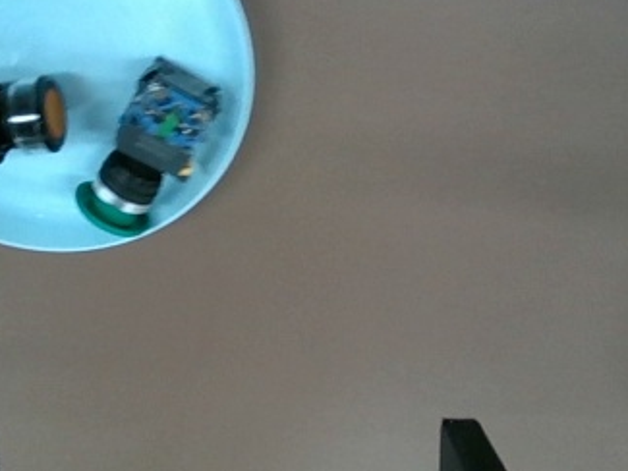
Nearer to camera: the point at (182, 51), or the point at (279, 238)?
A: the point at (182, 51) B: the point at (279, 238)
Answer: A
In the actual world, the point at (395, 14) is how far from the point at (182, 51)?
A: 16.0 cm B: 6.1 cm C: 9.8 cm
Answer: C
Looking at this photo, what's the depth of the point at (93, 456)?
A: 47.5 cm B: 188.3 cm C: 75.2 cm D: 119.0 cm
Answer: A
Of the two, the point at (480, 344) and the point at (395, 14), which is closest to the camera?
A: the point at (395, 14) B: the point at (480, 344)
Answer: A
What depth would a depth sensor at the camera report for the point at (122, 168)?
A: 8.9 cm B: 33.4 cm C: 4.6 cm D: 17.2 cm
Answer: B
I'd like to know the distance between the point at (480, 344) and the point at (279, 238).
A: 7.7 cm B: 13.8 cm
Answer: B
